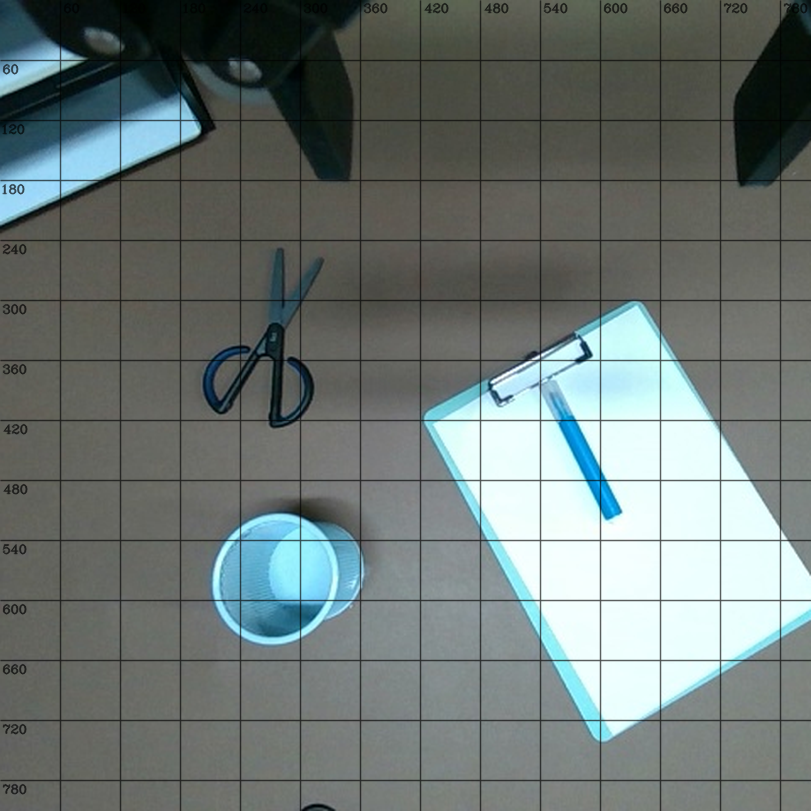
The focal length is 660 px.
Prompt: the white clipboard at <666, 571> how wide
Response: 222 mm

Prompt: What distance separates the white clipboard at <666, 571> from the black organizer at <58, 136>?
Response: 670 mm

